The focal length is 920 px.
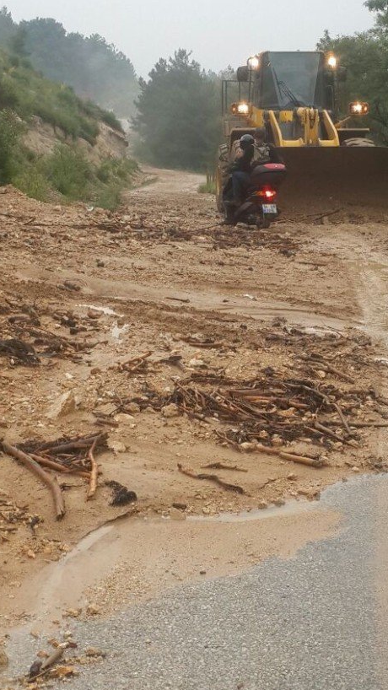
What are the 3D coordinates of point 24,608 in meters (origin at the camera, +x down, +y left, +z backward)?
(0.98, 0.63, -3.40)

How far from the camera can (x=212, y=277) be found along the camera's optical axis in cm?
1004

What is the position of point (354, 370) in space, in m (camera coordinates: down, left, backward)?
(0.18, -1.15, -6.54)

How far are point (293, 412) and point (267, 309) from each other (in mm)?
3111

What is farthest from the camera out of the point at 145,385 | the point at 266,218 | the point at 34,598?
the point at 266,218

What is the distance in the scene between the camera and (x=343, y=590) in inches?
137

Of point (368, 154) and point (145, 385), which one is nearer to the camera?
point (145, 385)

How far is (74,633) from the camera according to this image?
3206mm

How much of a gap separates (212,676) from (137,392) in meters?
3.07

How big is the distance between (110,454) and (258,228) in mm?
10257

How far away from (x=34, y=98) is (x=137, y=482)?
1239 inches

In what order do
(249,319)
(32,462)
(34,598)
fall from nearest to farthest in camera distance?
(34,598) < (32,462) < (249,319)

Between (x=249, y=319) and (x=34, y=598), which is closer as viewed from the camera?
(x=34, y=598)

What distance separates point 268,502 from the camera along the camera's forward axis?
14.6ft

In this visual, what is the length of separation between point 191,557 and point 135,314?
4.46 m

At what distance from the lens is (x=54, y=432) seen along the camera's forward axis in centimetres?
519

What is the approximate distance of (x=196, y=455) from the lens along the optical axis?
5006mm

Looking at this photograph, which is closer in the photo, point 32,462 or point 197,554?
point 197,554

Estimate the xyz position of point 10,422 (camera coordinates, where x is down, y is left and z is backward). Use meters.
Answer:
(0.45, 1.07, -5.34)

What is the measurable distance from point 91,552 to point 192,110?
58618mm

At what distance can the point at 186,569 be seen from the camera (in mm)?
3724

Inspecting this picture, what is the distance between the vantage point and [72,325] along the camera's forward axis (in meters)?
7.46

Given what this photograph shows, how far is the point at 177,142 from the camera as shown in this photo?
59.2 m
